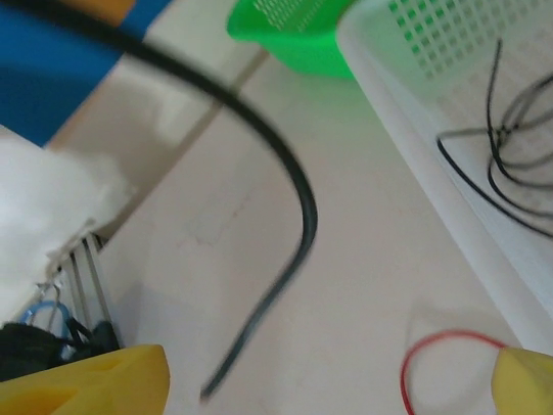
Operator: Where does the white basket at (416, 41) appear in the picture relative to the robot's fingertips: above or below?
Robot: above
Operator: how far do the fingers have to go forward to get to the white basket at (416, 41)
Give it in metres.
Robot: 0.313m
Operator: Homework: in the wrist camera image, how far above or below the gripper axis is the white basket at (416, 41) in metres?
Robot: up 0.057m
